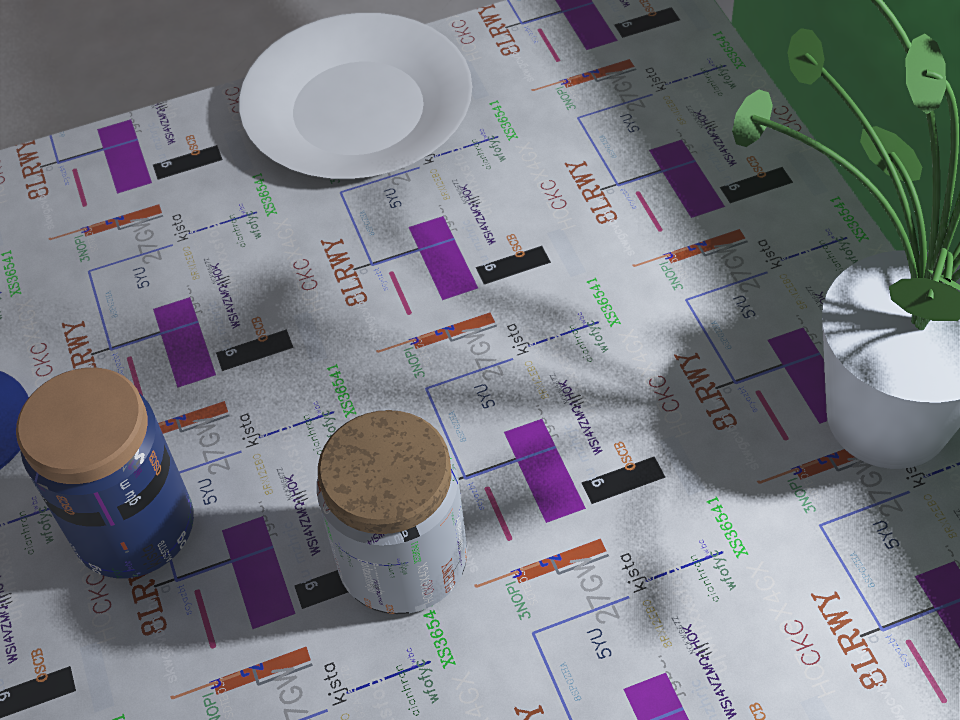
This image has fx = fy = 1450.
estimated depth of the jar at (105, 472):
0.80 m
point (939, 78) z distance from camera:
0.70 m
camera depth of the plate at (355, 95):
1.13 m
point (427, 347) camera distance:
0.99 m
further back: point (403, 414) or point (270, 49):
point (270, 49)
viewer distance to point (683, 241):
1.03 m
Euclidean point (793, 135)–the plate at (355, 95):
0.44 m
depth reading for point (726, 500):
0.91 m
